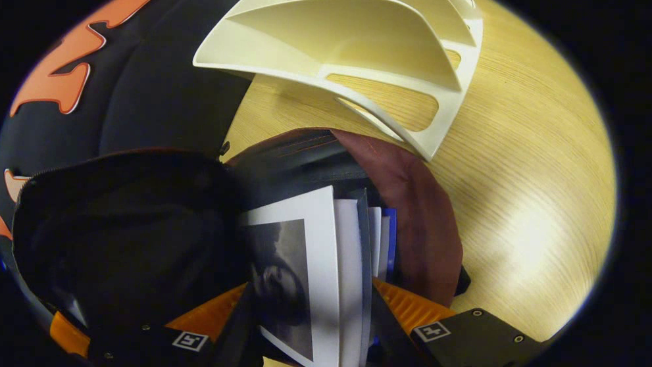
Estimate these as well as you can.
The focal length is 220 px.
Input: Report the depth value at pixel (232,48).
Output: The depth at pixel (232,48) is 187 mm.
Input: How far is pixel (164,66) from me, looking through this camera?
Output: The camera sees pixel (164,66) at a depth of 259 mm.
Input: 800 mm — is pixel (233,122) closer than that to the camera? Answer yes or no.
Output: Yes.
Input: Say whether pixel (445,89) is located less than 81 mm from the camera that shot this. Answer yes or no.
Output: No.
